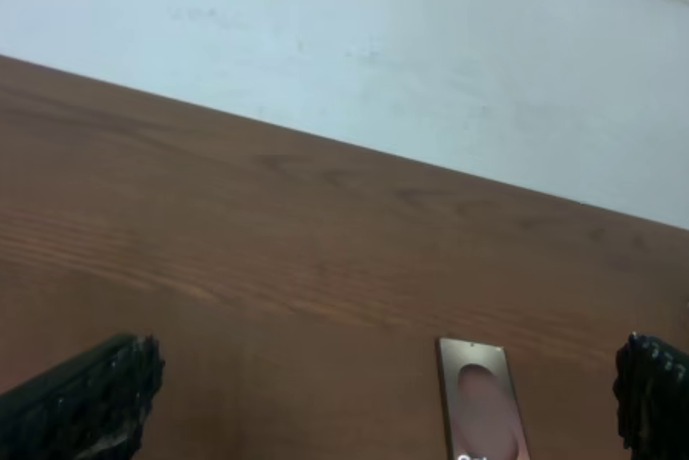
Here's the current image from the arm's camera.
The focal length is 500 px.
<question>How far forward must the end effector still travel before its fingertips come level with the phone seen at x=484, y=428? Measure in inches.</question>
<answer>Roughly 9.4 inches</answer>
<question>teleop check: sideways distance from claw to the phone seen at x=484, y=428? Measure in inches.</question>
<answer>Right: 3.5 inches</answer>
